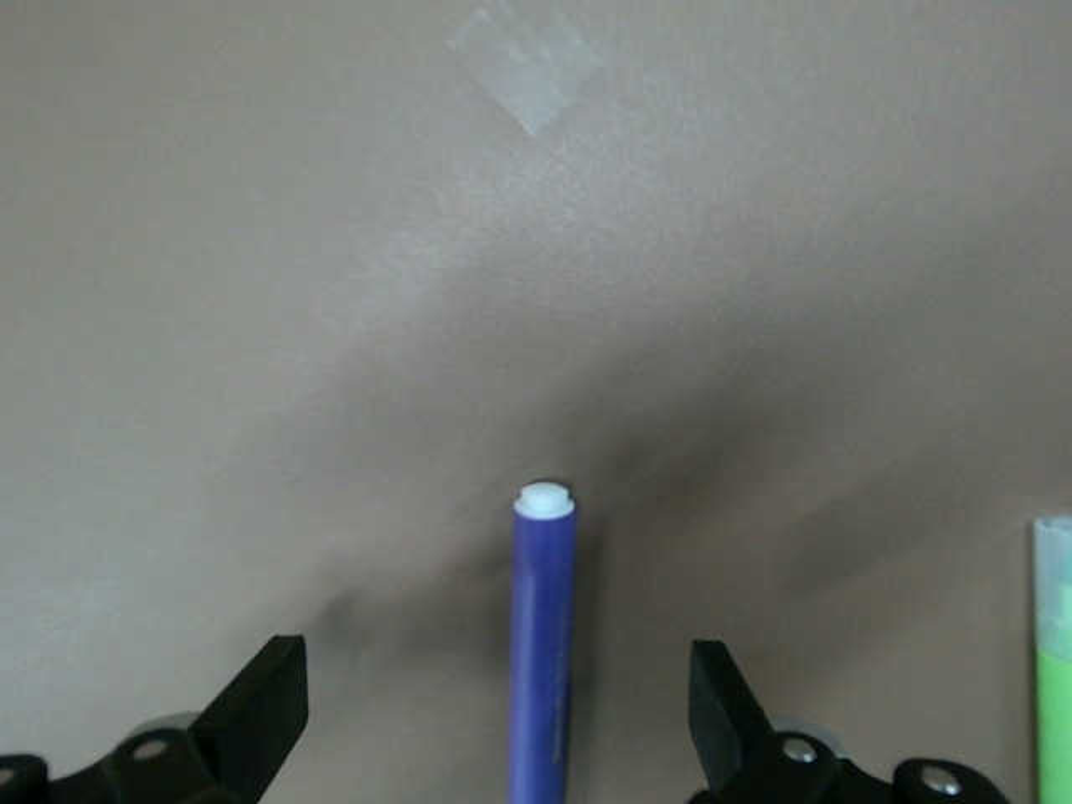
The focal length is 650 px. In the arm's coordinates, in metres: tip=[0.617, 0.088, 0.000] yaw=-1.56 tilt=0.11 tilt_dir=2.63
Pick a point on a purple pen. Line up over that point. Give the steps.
Purple pen: at (540, 655)
Where the gripper would land: (502, 644)
Error right in the image: about 0.011 m
Error up in the image: about 0.000 m
Image right, in the arm's axes = (cos(yaw), sin(yaw)) = (cos(-1.56), sin(-1.56)) = (0.011, -1.000)
Image up, in the arm's axes = (-sin(yaw), cos(yaw)) = (1.000, 0.011)
Move = error right * image right + error up * image up = 0.011 * (0.011, -1.000) + 0.000 * (1.000, 0.011) = (0.000, -0.011) m
New position = tip + move = (0.617, 0.088) + (0.000, -0.011) = (0.617, 0.077) m
Distance to move = sqrt(0.000^2 + (-0.011)^2) = 0.011 m
Lined up to begin with (within 0.02 m)? 0.011 < 0.02, so yes
